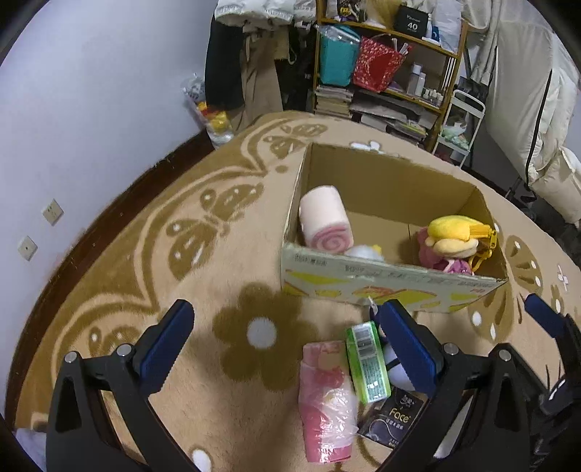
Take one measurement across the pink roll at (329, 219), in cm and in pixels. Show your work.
Real size: about 4.8 cm
Opposite edges: (301, 227), (346, 215)
Size in the image = sqrt((346 - 301)^2 + (227 - 215)^2) = 47 px
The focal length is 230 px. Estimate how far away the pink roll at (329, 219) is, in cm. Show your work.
Distance = focal length * real size / size in the image = 230 * 4.8 / 47 = 23.5 cm
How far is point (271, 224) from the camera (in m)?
0.310
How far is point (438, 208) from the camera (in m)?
0.271
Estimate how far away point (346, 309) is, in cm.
24.6
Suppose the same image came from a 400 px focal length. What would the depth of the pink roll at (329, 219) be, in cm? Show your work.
Distance = focal length * real size / size in the image = 400 * 4.8 / 47 = 40.9 cm
